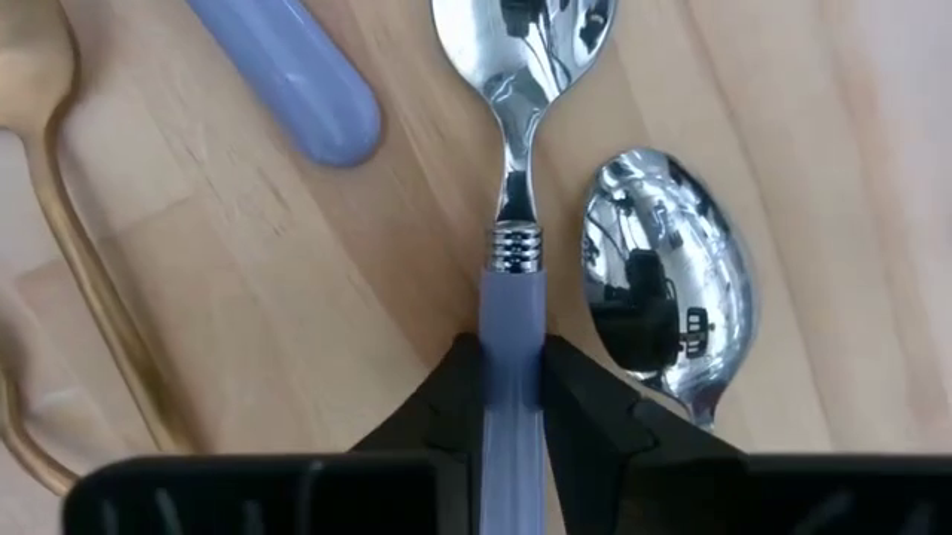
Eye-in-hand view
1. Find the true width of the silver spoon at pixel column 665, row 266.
Looks like 32 millimetres.
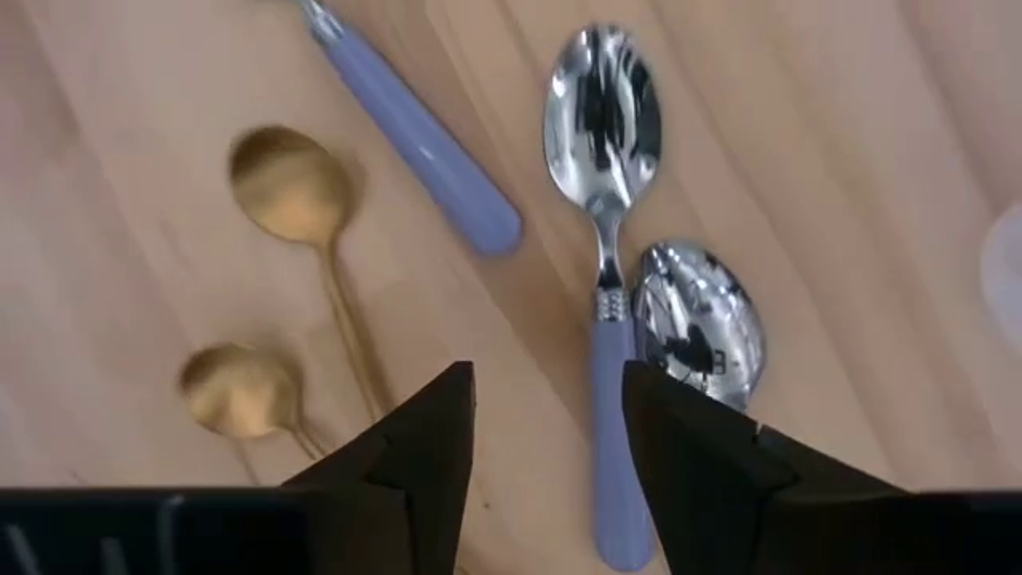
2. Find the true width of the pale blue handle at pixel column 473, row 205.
Looks like 16 millimetres.
